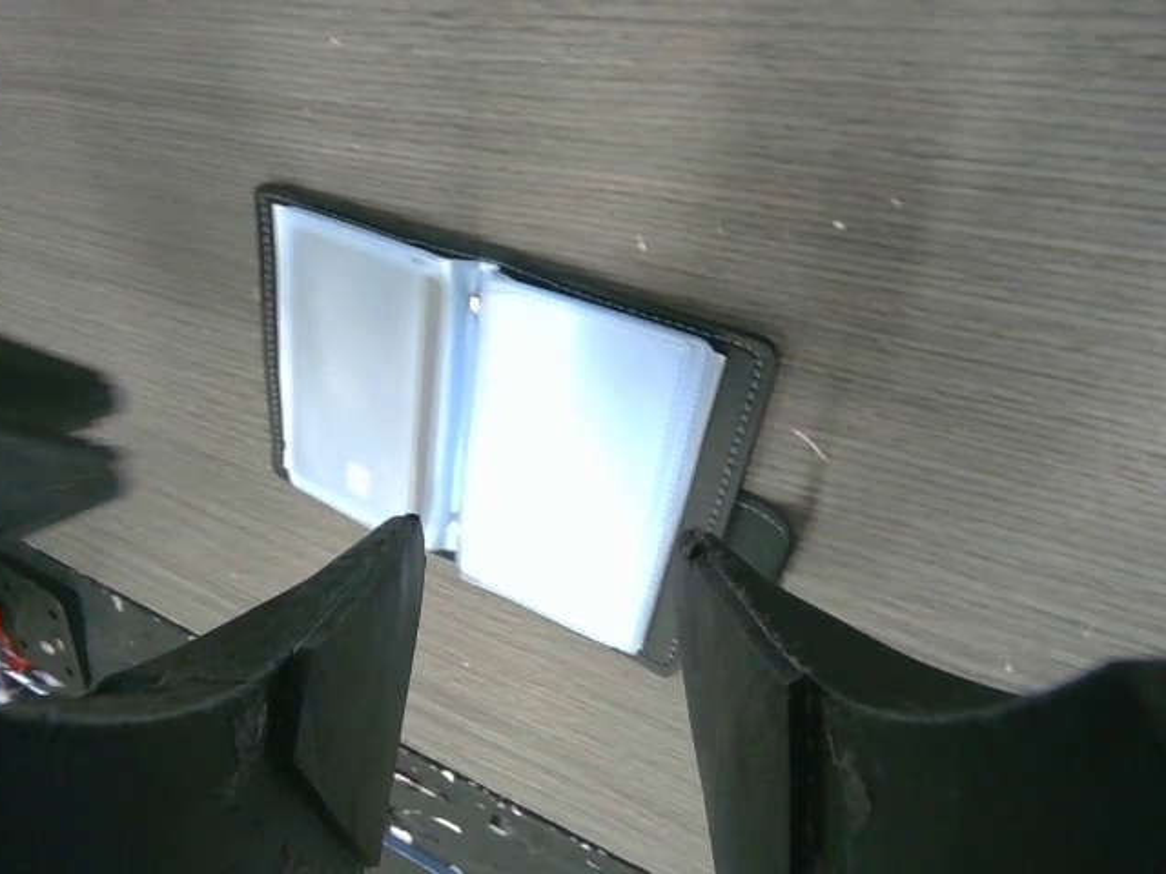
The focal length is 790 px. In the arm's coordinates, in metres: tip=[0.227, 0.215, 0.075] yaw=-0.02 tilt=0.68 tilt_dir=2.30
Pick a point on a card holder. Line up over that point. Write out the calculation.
Card holder: at (503, 401)
Going straight down, the gripper lands at: (656, 444)
Error right in the picture ≈ -0.043 m
Error up in the picture ≈ 0.005 m
Picture right, in the arm's axes = (cos(yaw), sin(yaw)) = (cos(-0.02), sin(-0.02)) = (1.000, -0.020)
Picture up, in the arm's axes = (-sin(yaw), cos(yaw)) = (0.020, 1.000)
Move = error right * picture right + error up * picture up = -0.043 * (1.000, -0.020) + 0.005 * (0.020, 1.000) = (-0.043, 0.006) m
Target = tip + move = (0.227, 0.215) + (-0.043, 0.006) = (0.184, 0.221) m
Length of the move = sqrt((-0.043)^2 + 0.006^2) = 0.043 m
Lined up before the move (within 0.02 m)? 0.043 >= 0.02, so no
